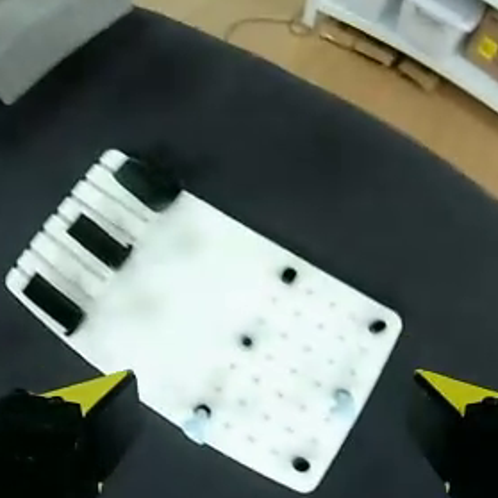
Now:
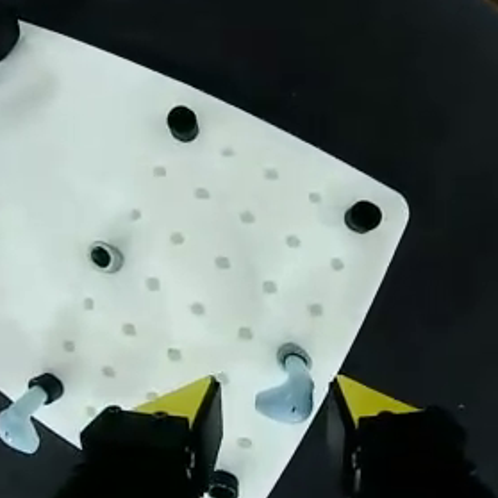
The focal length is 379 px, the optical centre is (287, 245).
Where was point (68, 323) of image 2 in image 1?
[219, 376]
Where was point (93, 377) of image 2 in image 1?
[233, 406]
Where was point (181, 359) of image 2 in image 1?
[283, 397]
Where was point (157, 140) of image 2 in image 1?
[273, 282]
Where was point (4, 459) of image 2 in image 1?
[149, 462]
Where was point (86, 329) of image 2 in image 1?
[230, 380]
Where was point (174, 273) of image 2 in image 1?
[281, 353]
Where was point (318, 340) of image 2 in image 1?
[354, 387]
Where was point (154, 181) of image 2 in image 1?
[271, 304]
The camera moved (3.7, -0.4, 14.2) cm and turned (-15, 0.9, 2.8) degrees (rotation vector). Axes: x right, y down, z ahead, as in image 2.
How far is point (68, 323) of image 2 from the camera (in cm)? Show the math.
In image 1: (219, 376)
Lens distortion: too large to triangulate
Depth ≈ 13.0 cm
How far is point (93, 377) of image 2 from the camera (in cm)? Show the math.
In image 1: (233, 406)
Lens distortion: too large to triangulate
Depth ≈ 12.9 cm
